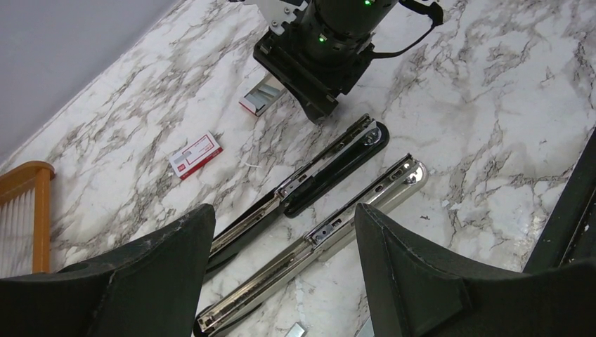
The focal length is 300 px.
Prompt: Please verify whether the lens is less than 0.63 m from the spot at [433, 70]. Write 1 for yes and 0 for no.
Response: 1

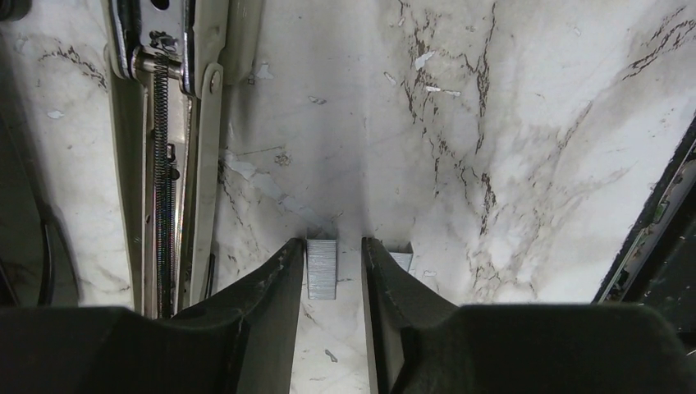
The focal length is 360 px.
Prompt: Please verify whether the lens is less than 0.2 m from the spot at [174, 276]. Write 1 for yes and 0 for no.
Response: 1

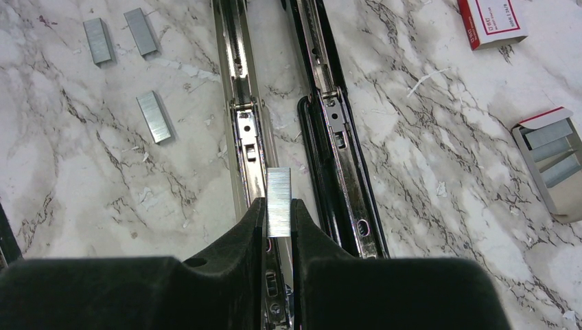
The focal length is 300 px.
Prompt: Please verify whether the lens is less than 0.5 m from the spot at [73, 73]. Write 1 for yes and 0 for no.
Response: 1

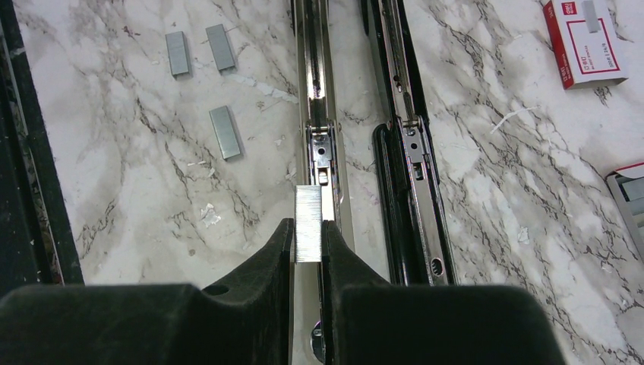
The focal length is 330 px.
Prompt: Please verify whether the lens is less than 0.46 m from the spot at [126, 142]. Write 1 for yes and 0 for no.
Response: 1

